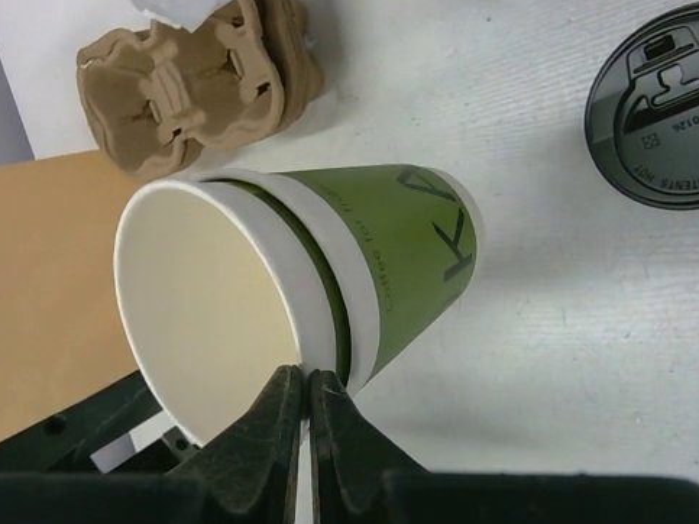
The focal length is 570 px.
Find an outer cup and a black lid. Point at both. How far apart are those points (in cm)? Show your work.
Outer cup: at (418, 246), depth ≈ 18.8 cm
Black lid: at (683, 102), depth ≈ 24.8 cm
Difference across the image ≈ 14.6 cm
Depth difference = 24.8 − 18.8 = 6.0 cm
Total distance = √(difference across the image² + depth difference²) = √(14.6² + 6.0²) = 15.8 cm
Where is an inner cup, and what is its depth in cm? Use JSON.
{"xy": [203, 326], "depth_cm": 20.5}
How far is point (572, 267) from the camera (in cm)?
32.7
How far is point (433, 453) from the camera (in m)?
0.44
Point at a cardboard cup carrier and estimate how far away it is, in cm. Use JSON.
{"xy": [194, 73], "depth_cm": 39.1}
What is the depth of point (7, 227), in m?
0.46
